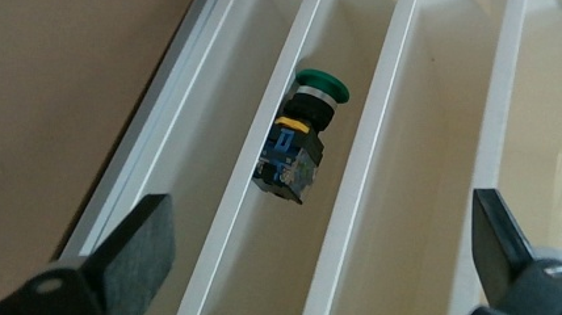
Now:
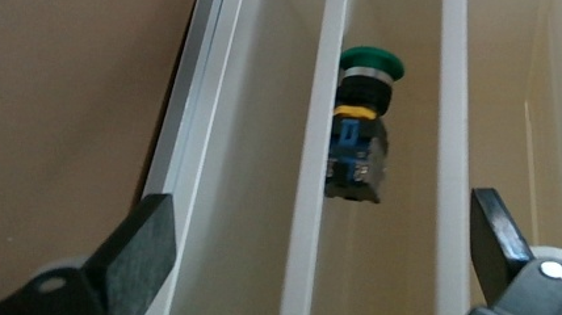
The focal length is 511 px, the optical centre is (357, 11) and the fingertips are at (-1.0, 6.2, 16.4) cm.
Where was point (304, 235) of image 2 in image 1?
[225, 219]
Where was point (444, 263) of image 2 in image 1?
[323, 264]
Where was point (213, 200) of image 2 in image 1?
[170, 174]
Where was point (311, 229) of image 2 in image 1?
[232, 215]
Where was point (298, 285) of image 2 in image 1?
[209, 260]
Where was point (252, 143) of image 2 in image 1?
[214, 133]
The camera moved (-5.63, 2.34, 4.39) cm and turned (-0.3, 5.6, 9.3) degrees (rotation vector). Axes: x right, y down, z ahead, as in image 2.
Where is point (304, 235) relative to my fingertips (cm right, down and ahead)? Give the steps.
Match in image 1: (225, 219)
Lens distortion: small
With the camera's turn undone = (225, 219) rotated by (0.3, -5.6, -9.3) degrees = (207, 245)
Parallax in x = 207 - 304 = -97 px
Pixels from centre = 207 - 357 = -150 px
Depth = (focal length · move right - pixels from centre · move ahead) / parallax = (511 · (-5.63) - (-150) · 4.39) / (-97) = (-2876.93 - (-658.5)) / (-97) = -2218.43 / (-97) = 22.9 cm
Right of the camera ≈ -2.4 cm
Down from the camera ≈ 10.2 cm
From the fingertips = (right, down, depth) - fingertips = (-2.4, 10.2, 22.9) - (-1.0, 6.2, 16.4) = (-1.4, 4.0, 6.5) cm
Would closing now pinch that exact spot? no
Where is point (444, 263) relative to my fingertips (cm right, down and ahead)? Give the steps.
Match in image 1: (323, 264)
Lens distortion: small
With the camera's turn undone = (323, 264) rotated by (0.3, -5.6, -9.3) degrees = (314, 269)
Parallax in x = 314 - 444 = -130 px
Pixels from centre = 314 - 357 = -43 px
Depth = (focal length · move right - pixels from centre · move ahead) / parallax = (511 · (-5.63) - (-43) · 4.39) / (-130) = (-2876.93 - (-188.77)) / (-130) = -2688.16 / (-130) = 20.7 cm
Right of the camera = (x - centre x) · depth / focal length = (444 - 357) · 20.7 / 511 = 3.5 cm
Down from the camera = (y - centre y) · depth / focal length = (263 - 11) · 20.7 / 511 = 10.2 cm
From the fingertips = (right, down, depth) - fingertips = (3.5, 10.2, 20.7) - (-1.0, 6.2, 16.4) = (4.5, 4.0, 4.3) cm
Would closing now pinch that exact spot? no
